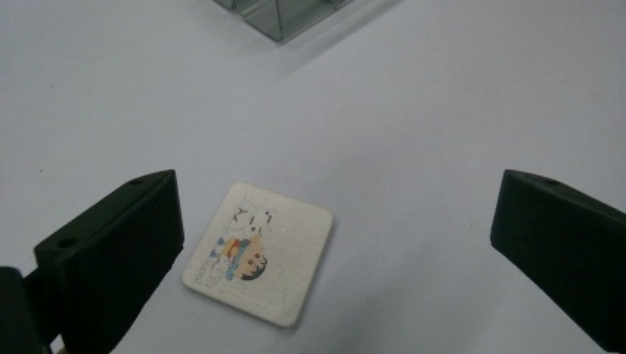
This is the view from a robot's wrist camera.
Input: Locate the small cartoon-printed card with one point.
Output: 259,251
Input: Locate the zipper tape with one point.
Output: I can't see the zipper tape here.
Input: Tell me how far into the scene the point at 56,80 sits, measured from the camera.
Output: Around 23.3cm
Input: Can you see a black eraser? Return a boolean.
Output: False
Input: is the camera less than 10cm away from the point at 117,247
Return a boolean.
Output: True
